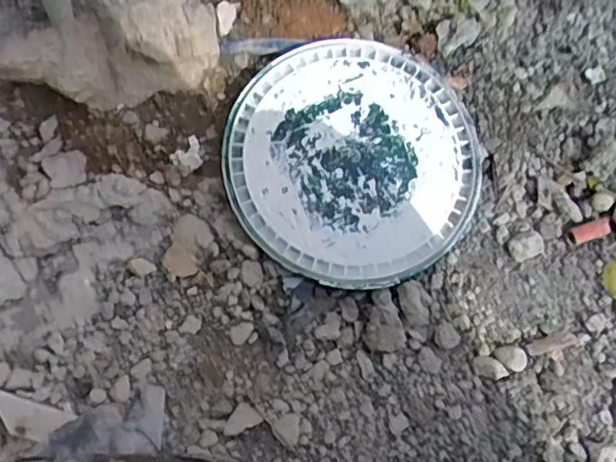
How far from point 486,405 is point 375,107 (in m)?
0.365

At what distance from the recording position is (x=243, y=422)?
0.623 metres

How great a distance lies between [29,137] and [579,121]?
66.8cm

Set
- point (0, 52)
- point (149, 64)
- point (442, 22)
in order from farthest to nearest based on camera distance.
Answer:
point (442, 22)
point (149, 64)
point (0, 52)

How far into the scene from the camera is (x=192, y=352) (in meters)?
0.655

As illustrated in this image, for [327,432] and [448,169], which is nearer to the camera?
[327,432]

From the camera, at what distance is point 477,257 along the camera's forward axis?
705 mm

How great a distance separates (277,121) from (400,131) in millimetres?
147

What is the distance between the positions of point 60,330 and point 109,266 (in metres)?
0.087

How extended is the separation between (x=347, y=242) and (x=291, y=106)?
17.6cm

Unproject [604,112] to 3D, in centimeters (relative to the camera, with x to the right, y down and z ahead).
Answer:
(37.9, -15.1, 75.1)

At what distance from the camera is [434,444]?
62.4 cm

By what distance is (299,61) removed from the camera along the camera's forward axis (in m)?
0.719

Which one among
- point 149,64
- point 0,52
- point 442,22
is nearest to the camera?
point 0,52

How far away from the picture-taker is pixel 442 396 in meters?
0.647

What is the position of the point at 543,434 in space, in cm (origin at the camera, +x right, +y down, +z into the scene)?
(25.4, 21.9, 63.3)

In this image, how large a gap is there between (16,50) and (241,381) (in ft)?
1.394

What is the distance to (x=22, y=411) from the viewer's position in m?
0.614

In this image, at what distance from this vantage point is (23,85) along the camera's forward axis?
0.673 metres

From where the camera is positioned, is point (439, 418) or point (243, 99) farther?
point (243, 99)

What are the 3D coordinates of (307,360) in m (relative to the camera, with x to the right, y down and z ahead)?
(0.000, 0.142, 0.646)

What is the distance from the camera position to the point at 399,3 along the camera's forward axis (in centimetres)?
77.2

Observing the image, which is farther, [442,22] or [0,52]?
[442,22]
